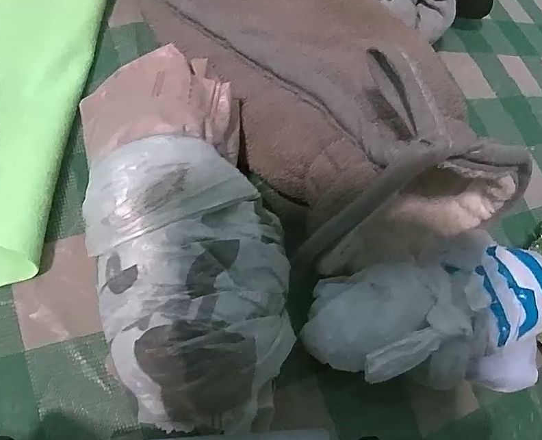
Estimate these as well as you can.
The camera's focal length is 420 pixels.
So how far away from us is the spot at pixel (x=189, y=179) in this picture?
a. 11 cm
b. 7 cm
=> a.
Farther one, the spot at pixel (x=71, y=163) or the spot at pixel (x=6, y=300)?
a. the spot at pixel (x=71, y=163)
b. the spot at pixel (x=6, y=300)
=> a.
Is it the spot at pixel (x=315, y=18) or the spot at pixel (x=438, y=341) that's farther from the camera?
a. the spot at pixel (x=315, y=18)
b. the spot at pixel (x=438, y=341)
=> a.
